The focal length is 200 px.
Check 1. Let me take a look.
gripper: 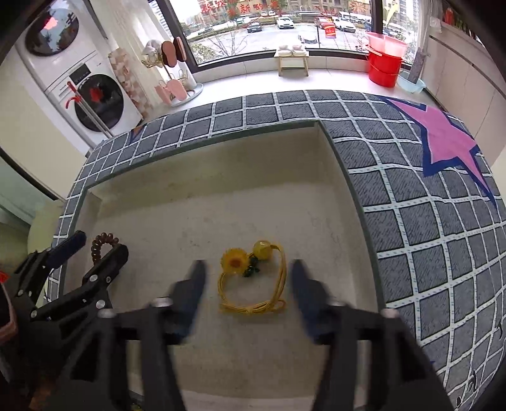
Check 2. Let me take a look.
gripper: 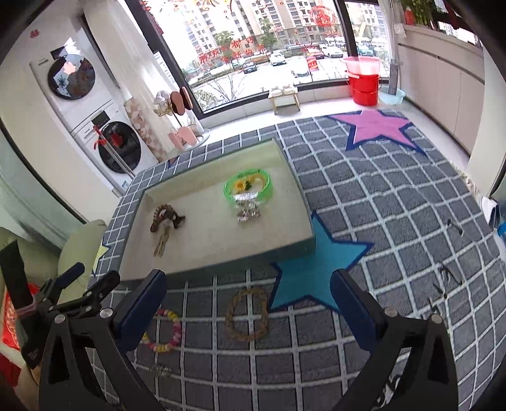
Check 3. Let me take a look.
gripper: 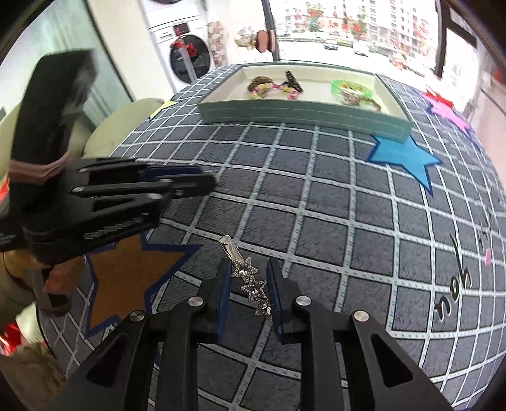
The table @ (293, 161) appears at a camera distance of 7.3 inches.
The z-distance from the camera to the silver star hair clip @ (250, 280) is 4.9 inches.
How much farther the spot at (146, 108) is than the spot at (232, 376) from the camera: 18.2 inches.
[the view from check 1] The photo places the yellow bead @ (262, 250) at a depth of 5.0 inches.
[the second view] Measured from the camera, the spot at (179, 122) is 66.9 inches away.
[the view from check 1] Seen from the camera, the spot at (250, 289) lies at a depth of 5.0 inches.
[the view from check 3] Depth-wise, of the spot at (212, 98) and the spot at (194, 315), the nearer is the spot at (194, 315).
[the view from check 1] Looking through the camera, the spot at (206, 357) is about 4.3 inches away.
